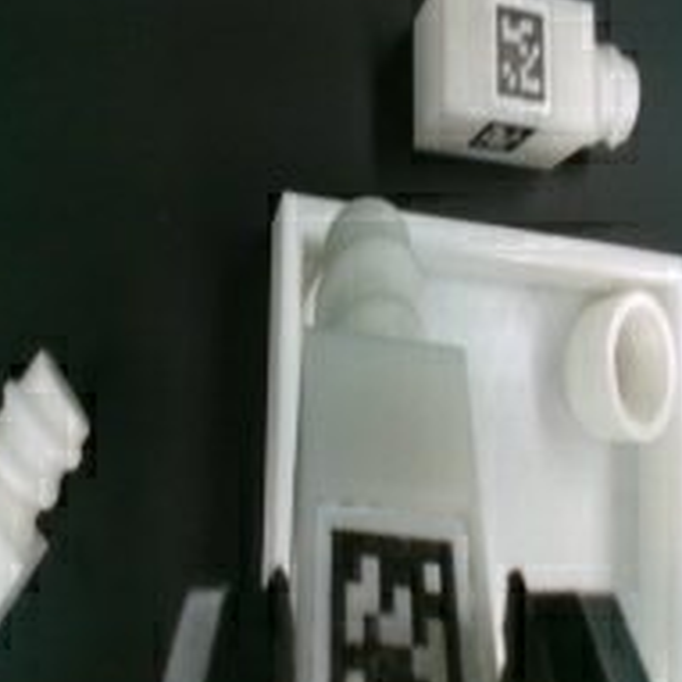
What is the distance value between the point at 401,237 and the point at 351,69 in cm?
12.1

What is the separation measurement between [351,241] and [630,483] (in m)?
0.185

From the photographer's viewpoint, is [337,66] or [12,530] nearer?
[12,530]

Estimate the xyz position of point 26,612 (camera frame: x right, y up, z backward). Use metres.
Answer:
(-0.100, -0.049, -0.185)

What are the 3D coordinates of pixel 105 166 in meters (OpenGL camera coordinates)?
(-0.081, 0.034, -0.196)

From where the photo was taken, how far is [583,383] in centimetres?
22.6

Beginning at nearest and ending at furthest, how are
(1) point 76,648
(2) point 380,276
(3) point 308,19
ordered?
(2) point 380,276
(1) point 76,648
(3) point 308,19

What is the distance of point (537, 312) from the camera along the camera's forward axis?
232 mm

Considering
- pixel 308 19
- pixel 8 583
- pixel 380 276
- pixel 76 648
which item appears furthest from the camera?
pixel 308 19

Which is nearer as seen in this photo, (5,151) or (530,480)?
(5,151)

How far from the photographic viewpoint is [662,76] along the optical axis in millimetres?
256

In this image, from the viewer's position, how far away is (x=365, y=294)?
0.332ft

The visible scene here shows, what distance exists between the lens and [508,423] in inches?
8.89

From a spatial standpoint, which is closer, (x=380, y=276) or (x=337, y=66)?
(x=380, y=276)

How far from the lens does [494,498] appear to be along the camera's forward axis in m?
0.222

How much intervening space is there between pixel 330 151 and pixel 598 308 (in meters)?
0.115

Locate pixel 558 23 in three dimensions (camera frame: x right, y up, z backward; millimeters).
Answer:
(82, 68, -211)

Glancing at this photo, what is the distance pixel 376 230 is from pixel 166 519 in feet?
0.396

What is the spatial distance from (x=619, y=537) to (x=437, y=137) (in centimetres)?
12.3

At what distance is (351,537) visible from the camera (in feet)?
0.260

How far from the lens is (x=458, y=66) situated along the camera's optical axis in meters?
0.199

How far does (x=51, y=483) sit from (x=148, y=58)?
8.7cm

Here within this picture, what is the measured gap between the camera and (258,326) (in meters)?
0.206
